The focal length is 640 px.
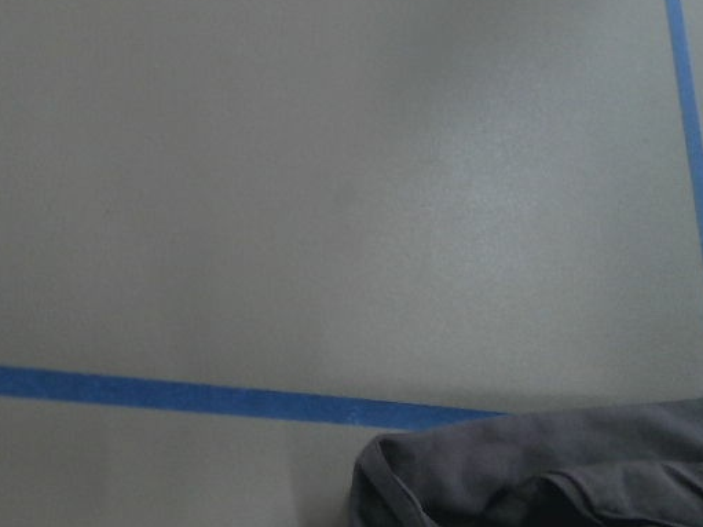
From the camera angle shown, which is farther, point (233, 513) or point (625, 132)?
point (625, 132)

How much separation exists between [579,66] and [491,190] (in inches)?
3.59

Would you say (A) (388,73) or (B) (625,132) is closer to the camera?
(A) (388,73)

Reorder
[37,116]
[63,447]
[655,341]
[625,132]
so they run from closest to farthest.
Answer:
[63,447]
[37,116]
[655,341]
[625,132]

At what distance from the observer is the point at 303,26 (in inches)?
11.32

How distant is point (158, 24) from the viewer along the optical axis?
0.891ft

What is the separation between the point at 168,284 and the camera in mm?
236

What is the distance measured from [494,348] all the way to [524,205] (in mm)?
68

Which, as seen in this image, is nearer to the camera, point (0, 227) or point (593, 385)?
point (0, 227)

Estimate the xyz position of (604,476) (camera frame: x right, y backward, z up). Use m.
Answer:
(0.086, -0.215, -0.073)

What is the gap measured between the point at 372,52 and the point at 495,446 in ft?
0.59

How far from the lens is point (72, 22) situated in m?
0.26

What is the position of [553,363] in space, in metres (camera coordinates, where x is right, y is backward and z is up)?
(0.083, -0.261, -0.041)

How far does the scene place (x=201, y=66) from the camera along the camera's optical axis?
270mm

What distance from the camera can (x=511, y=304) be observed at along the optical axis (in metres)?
0.27

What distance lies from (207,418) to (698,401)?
0.20 m

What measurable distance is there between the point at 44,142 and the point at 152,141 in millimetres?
39

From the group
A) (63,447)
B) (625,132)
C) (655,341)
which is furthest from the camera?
(625,132)

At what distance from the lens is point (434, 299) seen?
0.26m

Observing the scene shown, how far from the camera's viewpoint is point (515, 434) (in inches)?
8.87

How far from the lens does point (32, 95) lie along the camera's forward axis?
0.25m

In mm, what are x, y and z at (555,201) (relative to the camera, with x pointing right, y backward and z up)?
(92, -287, 28)

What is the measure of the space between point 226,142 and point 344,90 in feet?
0.19
